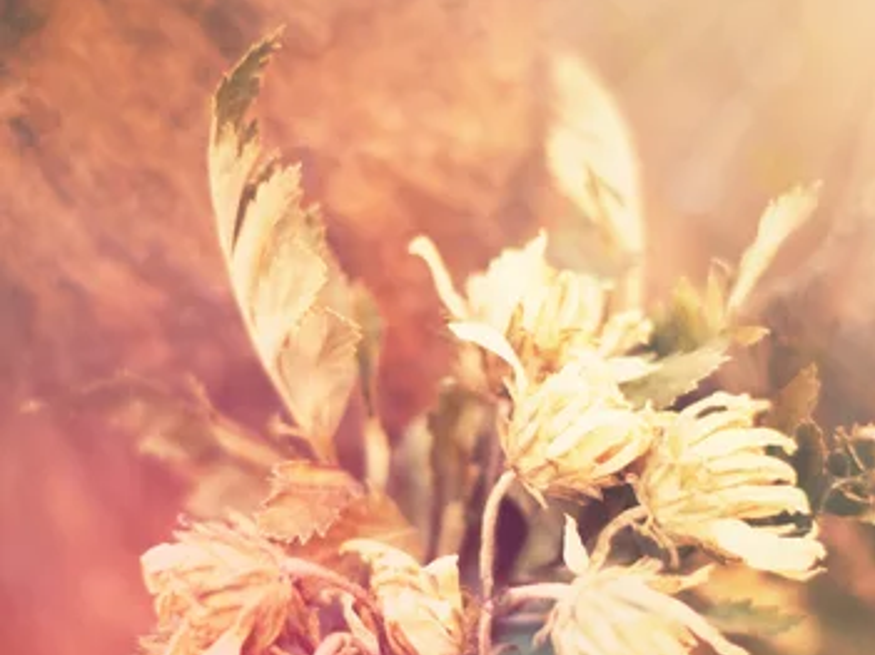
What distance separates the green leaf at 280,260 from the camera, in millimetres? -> Looking through the camera, the green leaf at 280,260 is about 411mm away.
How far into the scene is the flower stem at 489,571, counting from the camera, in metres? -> Seen from the camera, the flower stem at 489,571 lies at a depth of 0.410m.
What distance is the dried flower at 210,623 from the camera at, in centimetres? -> From the lens, the dried flower at 210,623 is about 39.4cm away.
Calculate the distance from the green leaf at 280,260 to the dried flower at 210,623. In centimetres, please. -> As the crow flies, the green leaf at 280,260 to the dried flower at 210,623 is 8.3cm.
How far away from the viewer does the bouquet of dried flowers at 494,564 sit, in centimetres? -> The bouquet of dried flowers at 494,564 appears at a camera distance of 42.4cm.
